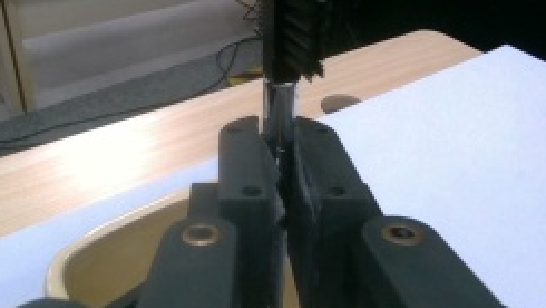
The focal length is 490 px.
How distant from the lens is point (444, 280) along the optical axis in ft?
0.211

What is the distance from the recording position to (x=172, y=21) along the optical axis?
6.256 ft

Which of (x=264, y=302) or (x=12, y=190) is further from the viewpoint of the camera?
(x=12, y=190)

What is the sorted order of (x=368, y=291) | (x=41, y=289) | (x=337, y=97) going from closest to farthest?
(x=368, y=291) < (x=41, y=289) < (x=337, y=97)

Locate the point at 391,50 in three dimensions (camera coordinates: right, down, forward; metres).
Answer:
(0.141, -0.125, 0.590)

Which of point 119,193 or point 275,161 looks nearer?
point 275,161

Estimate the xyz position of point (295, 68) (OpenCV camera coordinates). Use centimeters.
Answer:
(0.4, -1.6, 9.1)

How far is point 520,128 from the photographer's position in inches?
17.81

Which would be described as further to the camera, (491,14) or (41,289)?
(491,14)

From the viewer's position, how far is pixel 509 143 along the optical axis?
431 mm

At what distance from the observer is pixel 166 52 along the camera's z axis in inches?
70.99

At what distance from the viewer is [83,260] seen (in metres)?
0.151

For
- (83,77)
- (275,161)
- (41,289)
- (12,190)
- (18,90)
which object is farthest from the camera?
(83,77)

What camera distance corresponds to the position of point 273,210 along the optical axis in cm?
8.1

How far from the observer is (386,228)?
74 millimetres

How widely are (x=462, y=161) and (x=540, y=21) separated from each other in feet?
2.803

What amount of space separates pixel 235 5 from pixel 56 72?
867 millimetres

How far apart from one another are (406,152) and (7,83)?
1.303 m

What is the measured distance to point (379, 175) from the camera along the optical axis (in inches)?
14.69

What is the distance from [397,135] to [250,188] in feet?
1.165

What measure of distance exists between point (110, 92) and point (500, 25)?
117.3cm

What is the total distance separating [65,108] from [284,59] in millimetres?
1565

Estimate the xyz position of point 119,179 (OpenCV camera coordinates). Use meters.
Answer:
(-0.116, 0.019, 0.356)
